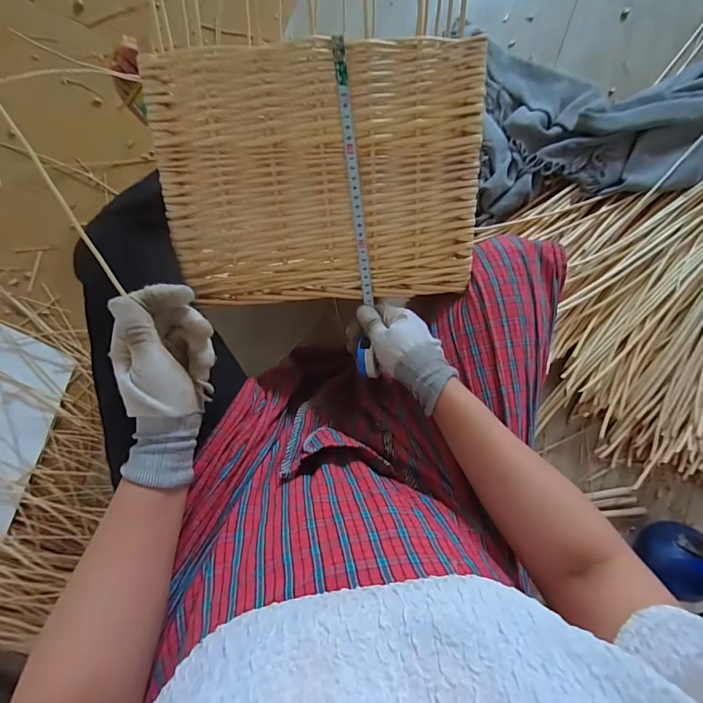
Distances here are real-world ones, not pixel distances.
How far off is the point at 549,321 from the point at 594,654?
37.5 centimetres

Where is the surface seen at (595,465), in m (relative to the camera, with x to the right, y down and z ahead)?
(0.510, 0.238, 0.837)

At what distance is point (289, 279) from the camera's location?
1.585 feet

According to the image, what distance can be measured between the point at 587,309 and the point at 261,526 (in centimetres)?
77.2

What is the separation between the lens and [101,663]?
0.958ft

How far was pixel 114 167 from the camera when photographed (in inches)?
30.83

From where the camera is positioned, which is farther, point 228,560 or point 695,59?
point 695,59

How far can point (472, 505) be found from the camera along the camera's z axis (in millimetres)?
419

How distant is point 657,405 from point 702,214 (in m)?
0.417

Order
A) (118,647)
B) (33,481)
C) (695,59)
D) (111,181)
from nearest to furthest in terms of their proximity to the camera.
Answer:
(118,647), (33,481), (111,181), (695,59)

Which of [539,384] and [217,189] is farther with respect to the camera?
[539,384]

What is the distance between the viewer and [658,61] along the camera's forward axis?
0.925 metres

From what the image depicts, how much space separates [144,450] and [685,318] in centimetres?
100.3

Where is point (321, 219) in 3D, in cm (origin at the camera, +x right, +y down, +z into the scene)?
(-3.4, -15.0, 45.7)

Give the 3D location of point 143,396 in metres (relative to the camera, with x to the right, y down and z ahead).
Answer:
(-0.170, 0.036, 0.328)

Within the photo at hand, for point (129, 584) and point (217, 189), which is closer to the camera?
point (129, 584)

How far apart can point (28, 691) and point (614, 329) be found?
969 mm

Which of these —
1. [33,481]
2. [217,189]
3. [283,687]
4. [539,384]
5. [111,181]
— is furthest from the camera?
[111,181]

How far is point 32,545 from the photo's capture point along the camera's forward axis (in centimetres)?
69.1

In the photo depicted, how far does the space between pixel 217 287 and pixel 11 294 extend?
0.545m

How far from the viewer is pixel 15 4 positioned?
78.3 cm

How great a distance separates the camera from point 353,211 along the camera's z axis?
0.449m

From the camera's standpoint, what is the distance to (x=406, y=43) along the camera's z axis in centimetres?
40.5
